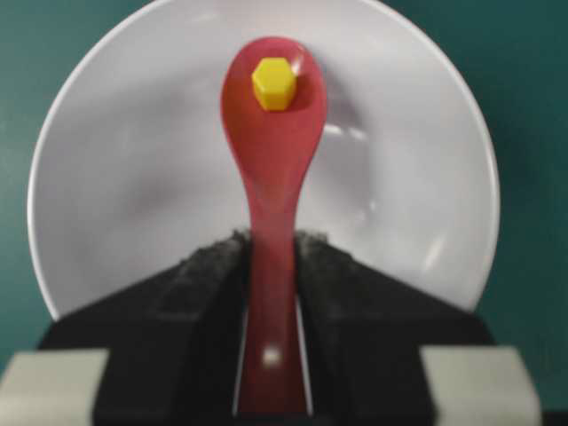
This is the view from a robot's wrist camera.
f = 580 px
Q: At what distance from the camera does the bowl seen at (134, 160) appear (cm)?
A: Approximately 23.0 centimeters.
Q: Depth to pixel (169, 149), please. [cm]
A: It's roughly 23.8 centimeters from the lens.
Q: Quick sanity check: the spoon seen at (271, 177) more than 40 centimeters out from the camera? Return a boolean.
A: False
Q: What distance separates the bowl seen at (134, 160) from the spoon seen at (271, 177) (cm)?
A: roughly 7.8 centimeters
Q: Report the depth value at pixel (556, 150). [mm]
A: Approximately 248 millimeters.
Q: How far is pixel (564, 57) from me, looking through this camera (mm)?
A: Approximately 251 millimeters.
